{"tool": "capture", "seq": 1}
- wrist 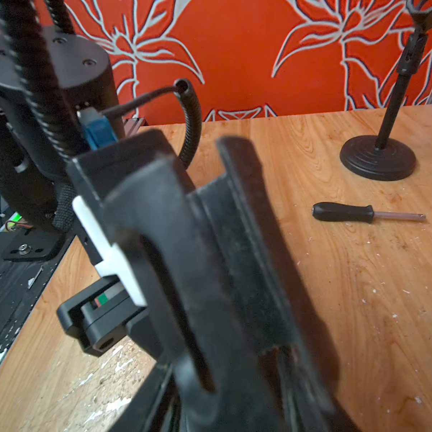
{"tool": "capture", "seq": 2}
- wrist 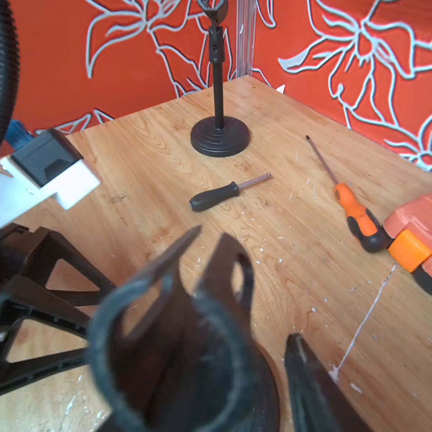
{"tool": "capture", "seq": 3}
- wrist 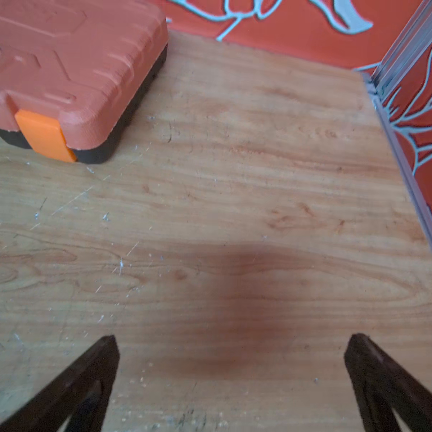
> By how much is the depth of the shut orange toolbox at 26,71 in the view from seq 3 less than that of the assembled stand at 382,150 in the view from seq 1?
21.6 cm
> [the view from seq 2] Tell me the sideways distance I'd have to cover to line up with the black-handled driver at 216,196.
2.8 cm to the left
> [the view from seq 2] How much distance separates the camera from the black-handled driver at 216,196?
36.1 cm
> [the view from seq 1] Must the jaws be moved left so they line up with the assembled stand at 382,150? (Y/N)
N
